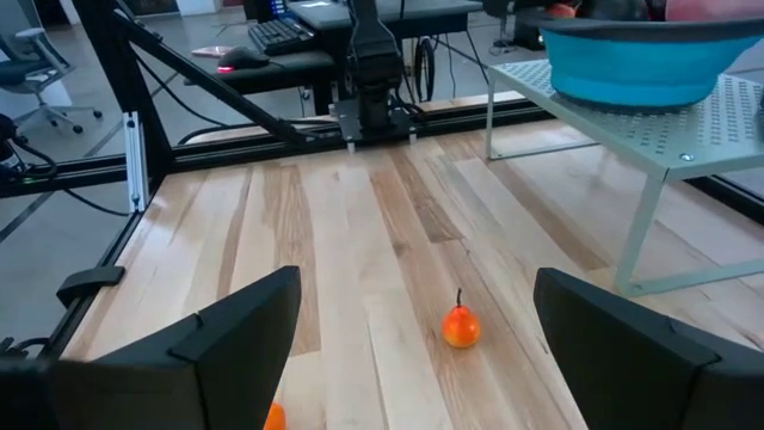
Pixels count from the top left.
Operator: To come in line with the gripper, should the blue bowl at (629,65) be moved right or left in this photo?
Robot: Left
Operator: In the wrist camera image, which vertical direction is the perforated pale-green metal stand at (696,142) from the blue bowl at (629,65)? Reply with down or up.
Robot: Down
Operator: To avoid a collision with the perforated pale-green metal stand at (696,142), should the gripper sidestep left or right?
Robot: Left
